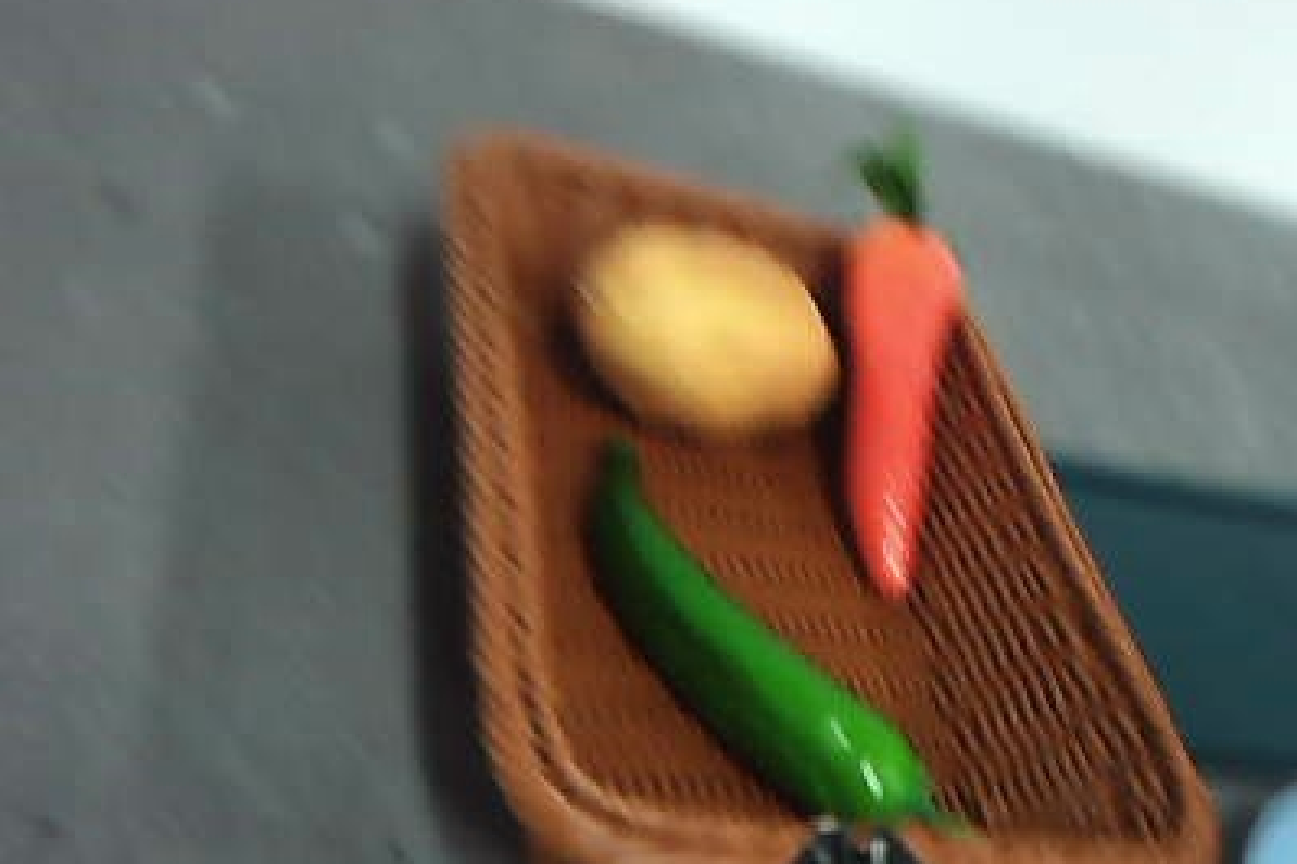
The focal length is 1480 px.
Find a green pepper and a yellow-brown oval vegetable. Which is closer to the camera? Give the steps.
Green pepper: at (741, 670), depth ≈ 38.2 cm
Yellow-brown oval vegetable: at (705, 334), depth ≈ 45.0 cm
Depths: 38.2 < 45.0
Closer: green pepper
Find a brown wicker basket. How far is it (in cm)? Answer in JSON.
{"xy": [529, 735], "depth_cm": 30.5}
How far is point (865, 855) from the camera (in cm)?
12.3
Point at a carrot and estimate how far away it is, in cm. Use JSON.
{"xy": [894, 389], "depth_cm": 48.7}
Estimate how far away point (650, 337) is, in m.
0.45
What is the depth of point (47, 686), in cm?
33.0
